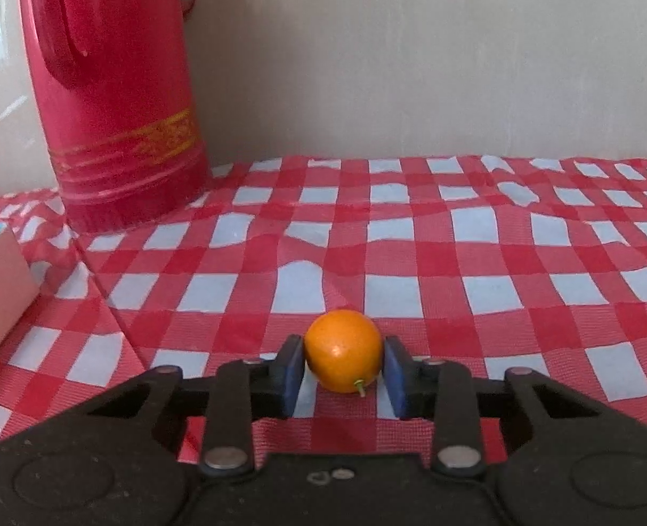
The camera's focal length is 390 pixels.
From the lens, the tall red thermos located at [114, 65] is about 23 cm away.
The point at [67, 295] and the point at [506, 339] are 27 cm apart.
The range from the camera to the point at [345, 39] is 33 cm.
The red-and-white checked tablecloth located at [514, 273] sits 21 cm from the camera.
